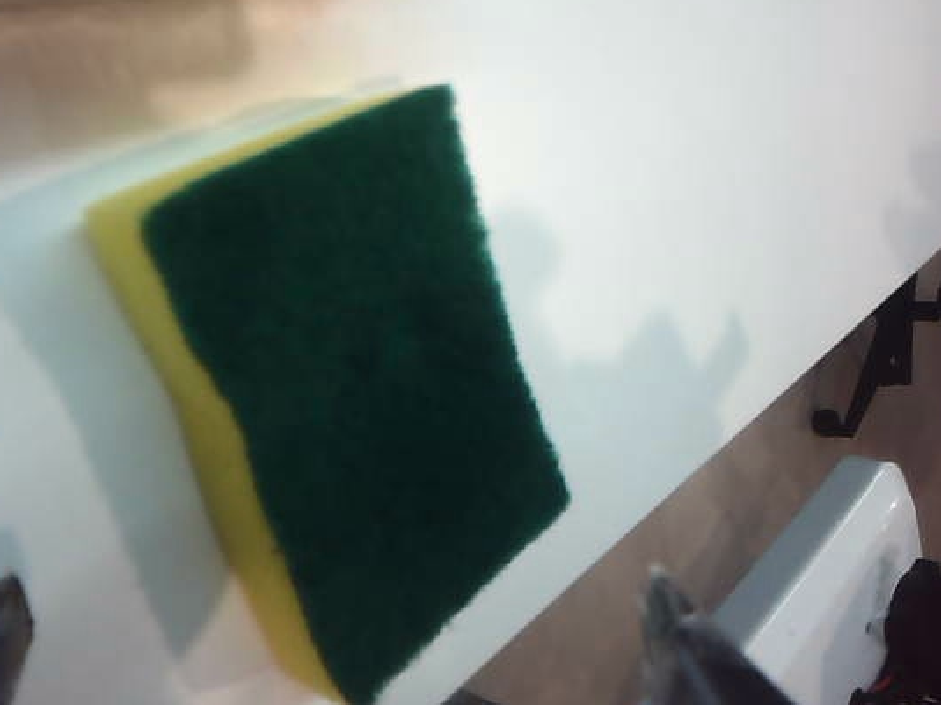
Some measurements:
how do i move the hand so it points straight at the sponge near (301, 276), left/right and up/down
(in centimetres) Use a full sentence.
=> The in-plane displacement between the gripper axis and the sponge amounts to 1.1 centimetres left and 1.4 centimetres up.
